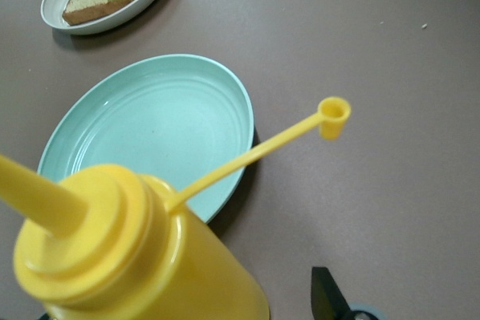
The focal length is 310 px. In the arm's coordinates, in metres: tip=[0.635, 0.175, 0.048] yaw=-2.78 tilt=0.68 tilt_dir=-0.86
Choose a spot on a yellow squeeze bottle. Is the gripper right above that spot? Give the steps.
Yellow squeeze bottle: pixel (121, 263)
Spot straight below the gripper: (223, 273)
Offset right in the picture ≈ 0.008 m, after correcting for the viewing angle (in raw pixels, the point is left of the landing spot)
Offset up in the picture ≈ -0.014 m, after correcting for the viewing angle (in raw pixels, the point is above the landing spot)
Picture right, in the arm's axes = (cos(yaw), sin(yaw)) = (cos(-2.78), sin(-2.78)) = (-0.935, -0.354)
Picture up, in the arm's axes = (-sin(yaw), cos(yaw)) = (0.354, -0.935)
Move = offset right · picture right + offset up · picture up = 0.008 · (-0.935, -0.354) + (-0.014) · (0.354, -0.935) = (-0.012, 0.010) m
Goal = tip + move = (0.635, 0.175) + (-0.012, 0.010) = (0.623, 0.185) m
Distance to move = √((-0.012)² + 0.010²) = 0.016 m
Lined up (within 0.02 m)? 0.016 < 0.02, so yes
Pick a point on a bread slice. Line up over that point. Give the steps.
Bread slice: pixel (85, 6)
Spot straight below the gripper: (223, 273)
Offset right in the picture ≈ -0.206 m
Offset up in the picture ≈ 0.351 m
Picture right, in the arm's axes = (cos(yaw), sin(yaw)) = (cos(-2.78), sin(-2.78)) = (-0.935, -0.354)
Picture up, in the arm's axes = (-sin(yaw), cos(yaw)) = (0.354, -0.935)
Move = offset right · picture right + offset up · picture up = -0.206 · (-0.935, -0.354) + 0.351 · (0.354, -0.935) = (0.317, -0.255) m
Goal = tip + move = (0.635, 0.175) + (0.317, -0.255) = (0.952, -0.080) m
Distance to move = √(0.317² + (-0.255)²) = 0.407 m
Lined up before moving (within 0.02 m)? 0.407 ≥ 0.02, so no
